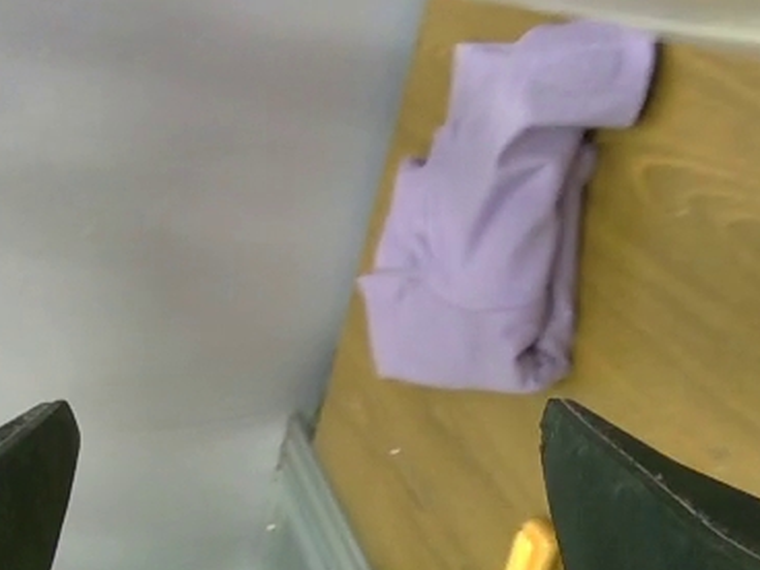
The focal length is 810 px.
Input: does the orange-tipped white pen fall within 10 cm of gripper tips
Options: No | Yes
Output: No
